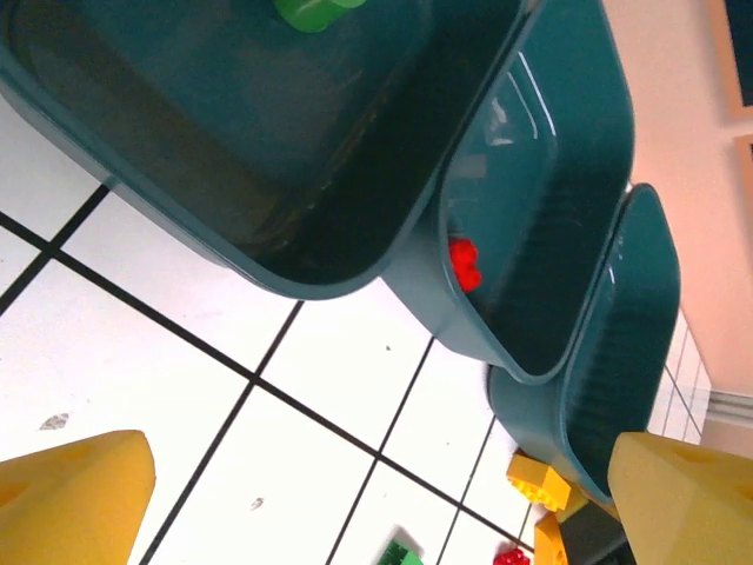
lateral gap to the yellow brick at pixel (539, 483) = Right 0.124 m.
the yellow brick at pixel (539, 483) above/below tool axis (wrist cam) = Down 0.221 m.
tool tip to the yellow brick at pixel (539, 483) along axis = 0.182 m.
